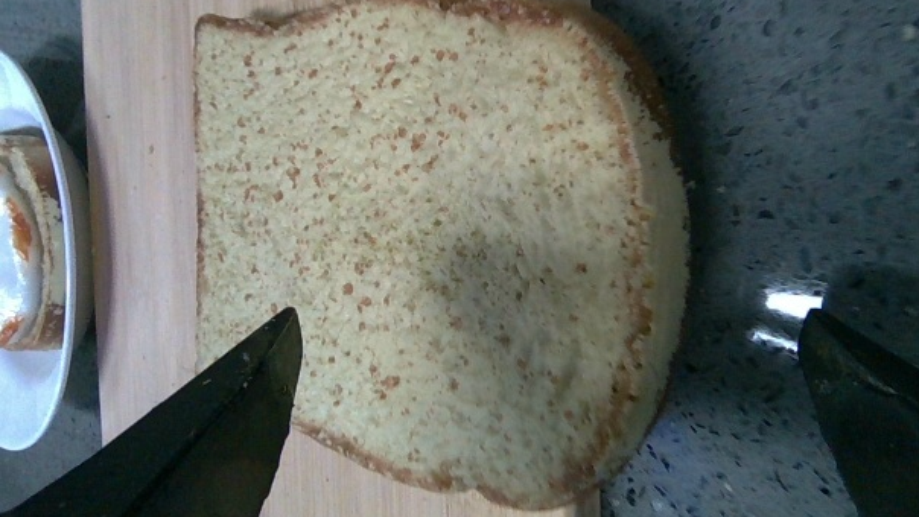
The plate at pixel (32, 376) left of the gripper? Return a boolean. True
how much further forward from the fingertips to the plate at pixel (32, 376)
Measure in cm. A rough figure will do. 13 centimetres
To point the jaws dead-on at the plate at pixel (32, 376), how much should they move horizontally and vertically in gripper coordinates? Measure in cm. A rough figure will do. Left 23 centimetres / down 15 centimetres
